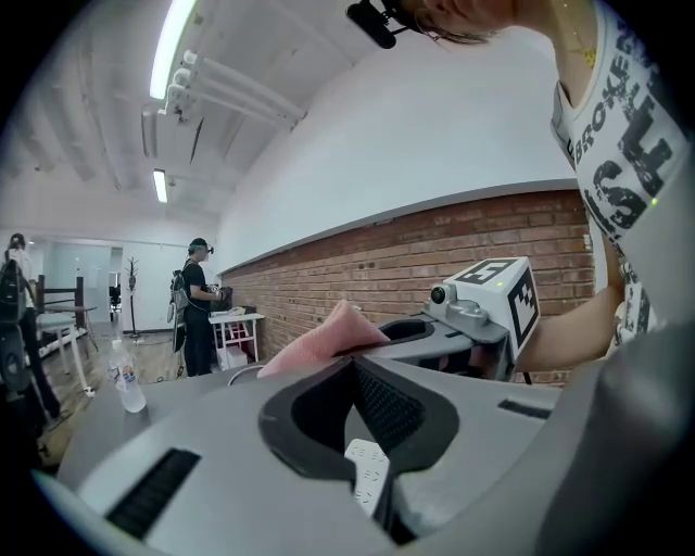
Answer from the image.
How much distance lies between the white wall located at (x=434, y=142) and pixel (x=236, y=282), point to point? Roughly is fine. Reply in plain English. Close to 340 centimetres.
How much farther into the scene does pixel (x=286, y=234) lie than the white wall located at (x=434, y=142)? Roughly is fine. Reply in plain English. By about 73 centimetres.
I need to know which is nearer the camera, pixel (x=236, y=282) or pixel (x=316, y=209). Reply in plain English. The closer one is pixel (x=316, y=209).
What's the distance to pixel (x=363, y=341) from the camera position? Roughly is fine. Reply in plain English. That's 11 centimetres.
what is distance of pixel (x=305, y=267) to the camera
Roughly is fine. Reply in plain English. About 132 centimetres.
distance from camera to pixel (x=431, y=273)? Roughly is fine. Reply in plain English. It's roughly 71 centimetres from the lens.
